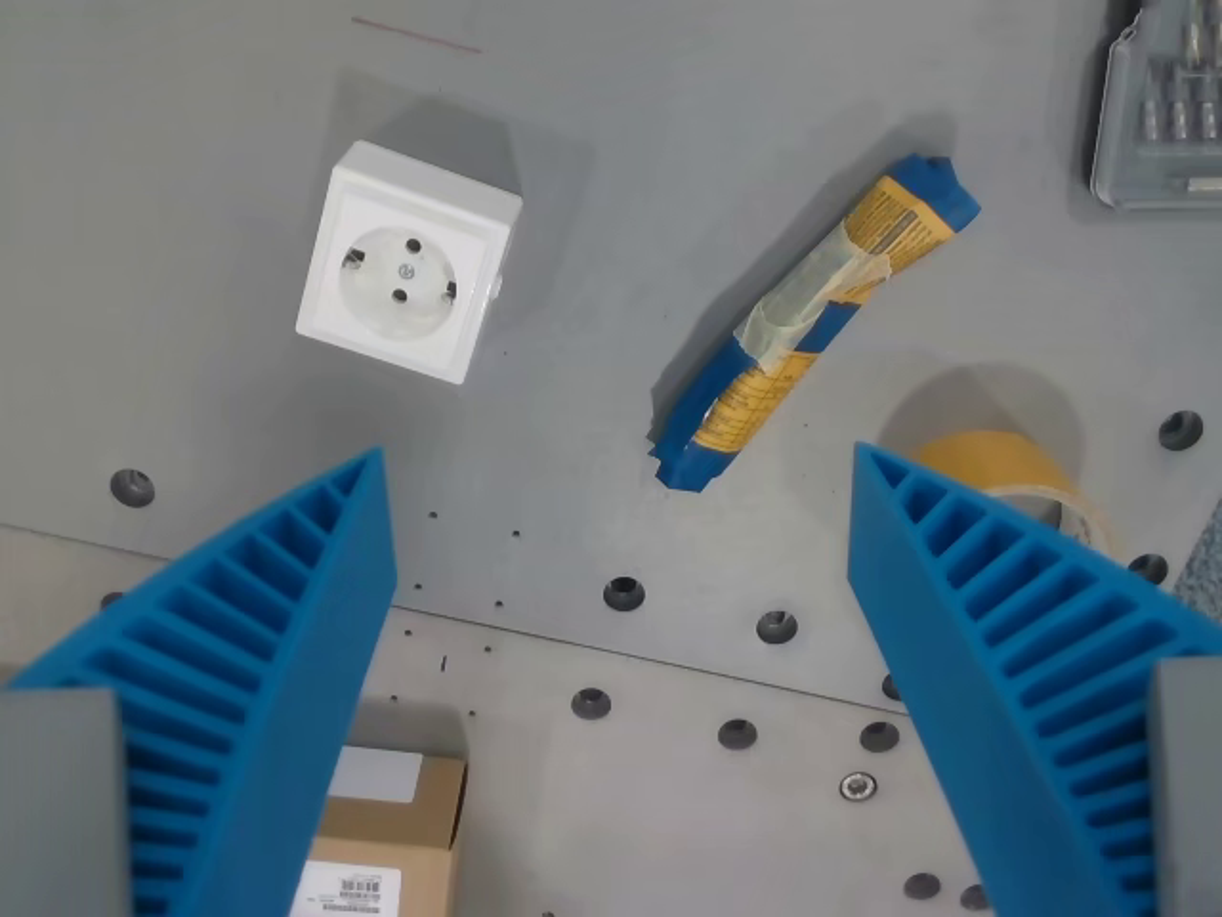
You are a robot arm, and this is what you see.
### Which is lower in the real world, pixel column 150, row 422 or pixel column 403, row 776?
Pixel column 150, row 422

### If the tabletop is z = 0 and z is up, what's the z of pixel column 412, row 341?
Roughly 5.0 cm

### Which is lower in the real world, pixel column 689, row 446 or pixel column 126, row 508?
Pixel column 126, row 508

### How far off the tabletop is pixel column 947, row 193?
Roughly 3.4 cm

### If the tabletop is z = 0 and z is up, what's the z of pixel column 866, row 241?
Roughly 3.3 cm

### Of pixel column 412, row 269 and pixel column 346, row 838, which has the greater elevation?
Pixel column 346, row 838

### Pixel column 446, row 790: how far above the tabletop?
Roughly 2.8 cm

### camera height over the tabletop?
Roughly 43.5 cm

